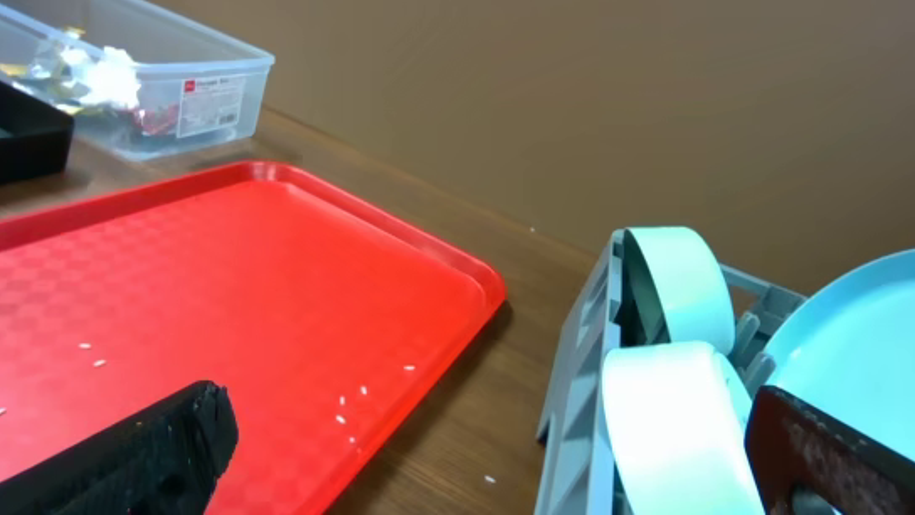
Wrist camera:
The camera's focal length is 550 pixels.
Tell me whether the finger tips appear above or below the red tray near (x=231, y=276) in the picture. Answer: Below.
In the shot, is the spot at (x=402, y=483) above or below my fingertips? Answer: Below.
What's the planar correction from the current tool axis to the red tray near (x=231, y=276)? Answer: 19.1 cm to the left; 14.1 cm down.
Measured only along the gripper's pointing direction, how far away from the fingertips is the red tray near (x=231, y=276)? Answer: Roughly 27.4 cm.
